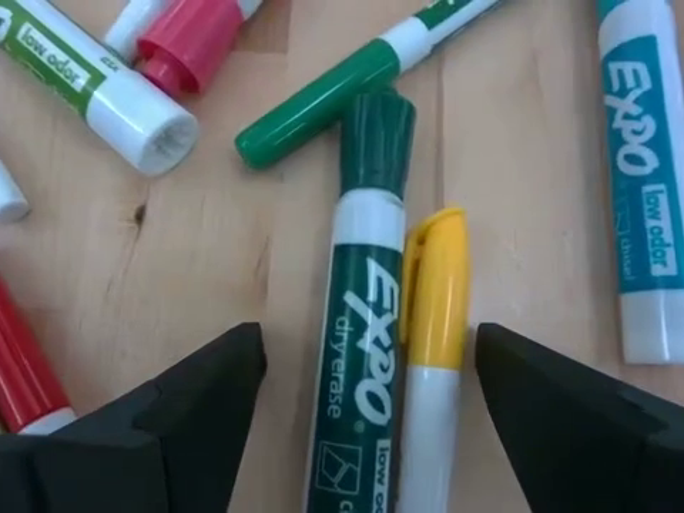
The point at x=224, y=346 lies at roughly 3.5 in from the camera.
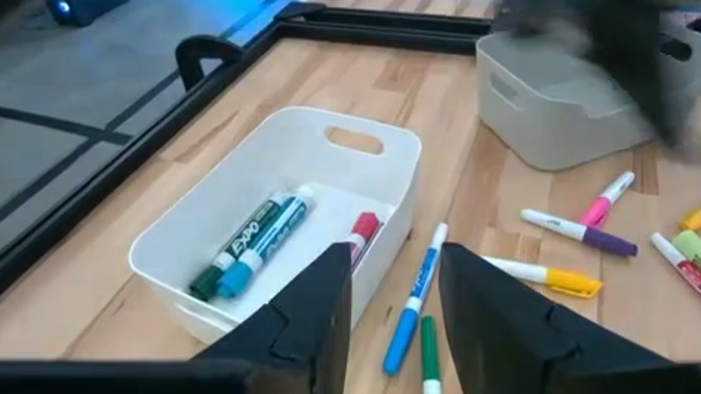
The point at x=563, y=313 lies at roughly 2.8 in from the camera.
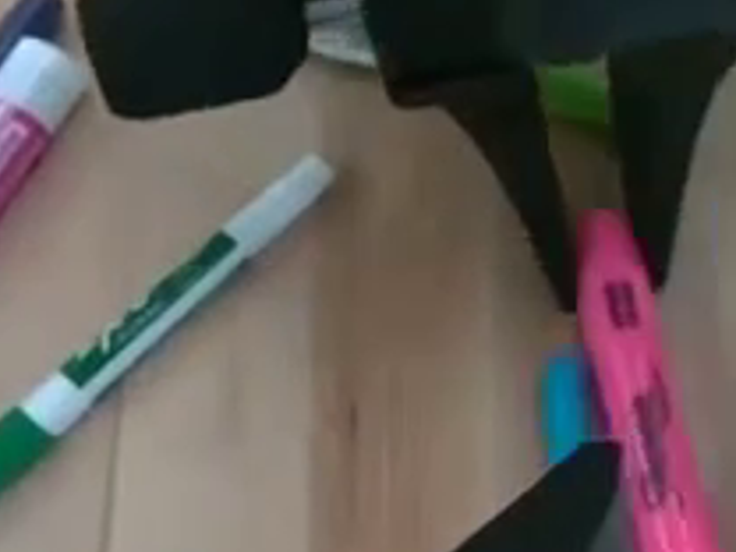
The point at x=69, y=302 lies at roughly 11.8 in from the camera.
